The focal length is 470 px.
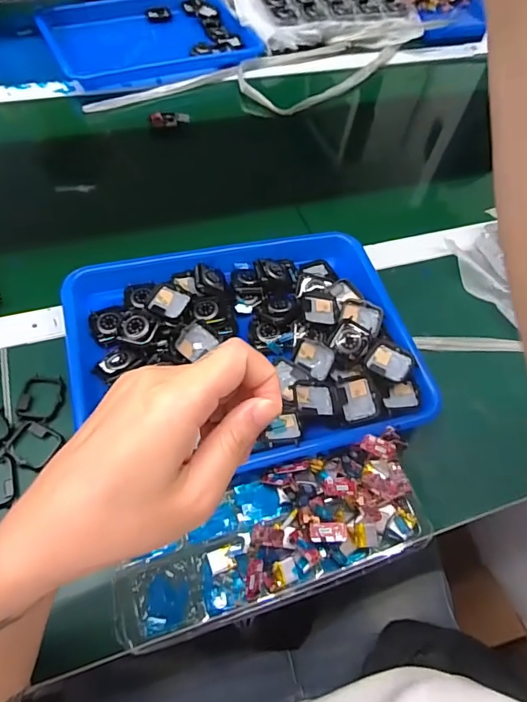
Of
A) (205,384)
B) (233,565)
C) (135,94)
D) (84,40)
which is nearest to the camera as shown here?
(205,384)

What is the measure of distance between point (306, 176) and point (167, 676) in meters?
1.850

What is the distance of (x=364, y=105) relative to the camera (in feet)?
5.512

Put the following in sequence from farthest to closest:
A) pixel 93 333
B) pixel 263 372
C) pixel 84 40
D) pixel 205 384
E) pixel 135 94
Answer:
pixel 84 40
pixel 135 94
pixel 93 333
pixel 263 372
pixel 205 384

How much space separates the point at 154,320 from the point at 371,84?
1.540 m

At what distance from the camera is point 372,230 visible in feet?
4.059

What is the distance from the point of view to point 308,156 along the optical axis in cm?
192.1

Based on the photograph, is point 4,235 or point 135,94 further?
point 4,235

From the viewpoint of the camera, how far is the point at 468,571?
2.631 feet

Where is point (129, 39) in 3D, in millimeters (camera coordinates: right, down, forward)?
(-239, -558, 837)

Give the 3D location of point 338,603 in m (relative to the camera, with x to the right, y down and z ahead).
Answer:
(0.087, 0.294, 0.544)

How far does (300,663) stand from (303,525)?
0.238m

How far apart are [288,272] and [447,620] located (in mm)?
459

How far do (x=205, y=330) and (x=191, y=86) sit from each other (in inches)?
18.98

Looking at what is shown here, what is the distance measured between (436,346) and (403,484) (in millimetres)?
161

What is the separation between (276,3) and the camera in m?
0.805

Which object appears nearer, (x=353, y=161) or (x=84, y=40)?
(x=84, y=40)

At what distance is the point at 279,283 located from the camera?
498mm

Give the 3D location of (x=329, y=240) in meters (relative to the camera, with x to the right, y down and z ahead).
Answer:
(0.075, -0.126, 0.532)

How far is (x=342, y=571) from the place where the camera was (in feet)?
1.258

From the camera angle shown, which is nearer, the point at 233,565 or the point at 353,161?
the point at 233,565

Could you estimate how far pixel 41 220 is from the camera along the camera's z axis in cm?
156.9

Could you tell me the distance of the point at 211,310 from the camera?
1.507 ft
